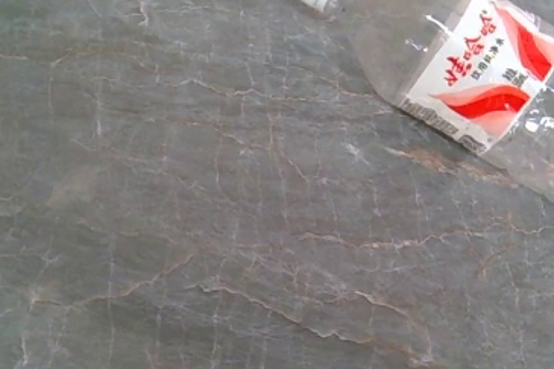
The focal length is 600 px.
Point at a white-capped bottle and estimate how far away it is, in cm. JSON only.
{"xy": [446, 49], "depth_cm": 25.4}
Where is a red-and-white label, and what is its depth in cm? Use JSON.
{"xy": [494, 61], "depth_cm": 25.2}
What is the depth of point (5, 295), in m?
0.207
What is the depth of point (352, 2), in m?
0.266
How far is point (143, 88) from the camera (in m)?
0.259
